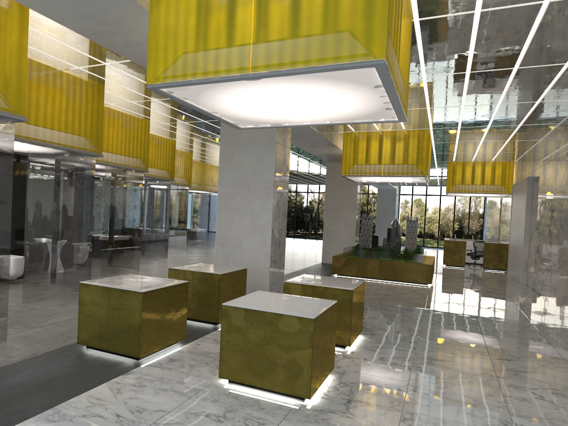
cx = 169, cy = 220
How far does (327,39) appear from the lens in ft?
17.7

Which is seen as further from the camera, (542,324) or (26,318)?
(542,324)

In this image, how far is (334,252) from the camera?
25.0 meters

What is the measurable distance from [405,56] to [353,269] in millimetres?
13438

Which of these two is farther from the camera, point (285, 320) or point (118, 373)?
point (118, 373)

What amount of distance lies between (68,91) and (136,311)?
709cm

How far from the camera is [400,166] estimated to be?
59.4ft

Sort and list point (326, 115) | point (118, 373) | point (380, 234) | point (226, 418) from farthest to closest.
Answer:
point (380, 234)
point (326, 115)
point (118, 373)
point (226, 418)

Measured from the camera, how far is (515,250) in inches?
874

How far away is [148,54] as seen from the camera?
660cm

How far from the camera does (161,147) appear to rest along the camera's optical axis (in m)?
22.4

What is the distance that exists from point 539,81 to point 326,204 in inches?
557

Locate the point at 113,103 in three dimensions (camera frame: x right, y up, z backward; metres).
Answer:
(-1.85, 3.92, -15.90)

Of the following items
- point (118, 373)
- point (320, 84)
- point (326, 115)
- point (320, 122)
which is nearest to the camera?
point (320, 84)

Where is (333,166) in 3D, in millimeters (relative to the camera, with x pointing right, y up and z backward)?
(8711, 2858, -25014)

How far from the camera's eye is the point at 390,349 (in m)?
8.98

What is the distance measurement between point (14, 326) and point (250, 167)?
7.27m

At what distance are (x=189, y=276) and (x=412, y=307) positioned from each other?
735cm

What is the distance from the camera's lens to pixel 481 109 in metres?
14.2

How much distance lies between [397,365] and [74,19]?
306 inches

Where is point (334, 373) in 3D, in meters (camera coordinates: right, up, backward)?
(2.59, -2.40, -7.41)

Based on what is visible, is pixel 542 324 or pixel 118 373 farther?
pixel 542 324

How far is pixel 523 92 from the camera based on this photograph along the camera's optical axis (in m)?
12.2
